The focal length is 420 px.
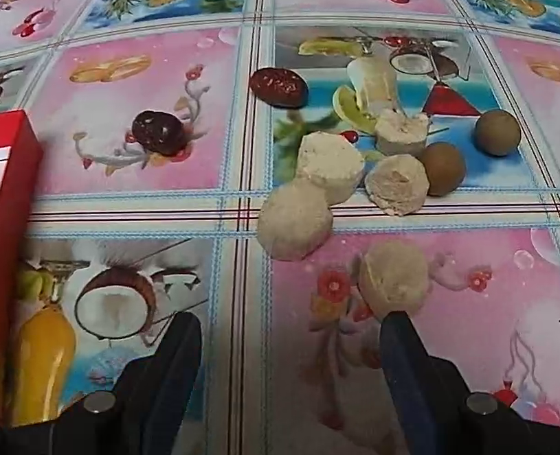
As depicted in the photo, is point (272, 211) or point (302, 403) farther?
point (272, 211)

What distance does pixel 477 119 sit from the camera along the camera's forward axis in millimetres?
180

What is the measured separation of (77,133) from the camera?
0.658 feet

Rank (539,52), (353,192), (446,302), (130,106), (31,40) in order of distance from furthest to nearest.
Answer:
1. (31,40)
2. (539,52)
3. (130,106)
4. (353,192)
5. (446,302)

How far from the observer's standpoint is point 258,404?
129 mm

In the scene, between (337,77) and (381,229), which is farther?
(337,77)

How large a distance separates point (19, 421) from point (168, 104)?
0.165 meters

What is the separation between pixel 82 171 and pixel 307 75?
0.126m

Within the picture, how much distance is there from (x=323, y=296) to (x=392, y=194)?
1.89 inches

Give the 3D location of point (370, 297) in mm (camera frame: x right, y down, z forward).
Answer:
(31, 24, 141)

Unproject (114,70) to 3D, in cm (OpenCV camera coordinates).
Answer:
(-10.0, -9.4, 22.8)

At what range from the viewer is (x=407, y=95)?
0.207m

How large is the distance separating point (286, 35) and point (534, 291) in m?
0.195

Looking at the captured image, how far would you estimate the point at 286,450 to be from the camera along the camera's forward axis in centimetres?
12.0

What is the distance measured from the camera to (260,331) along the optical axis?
0.468 ft

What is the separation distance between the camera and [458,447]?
67 mm

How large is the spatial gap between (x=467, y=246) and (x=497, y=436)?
0.105 m

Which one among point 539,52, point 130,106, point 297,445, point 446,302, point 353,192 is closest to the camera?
point 297,445

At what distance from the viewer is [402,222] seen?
165 millimetres

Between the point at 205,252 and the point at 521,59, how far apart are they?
0.230m

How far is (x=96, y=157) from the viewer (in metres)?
0.191

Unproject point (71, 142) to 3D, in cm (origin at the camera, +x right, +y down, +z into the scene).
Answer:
(-10.8, -4.3, 19.7)
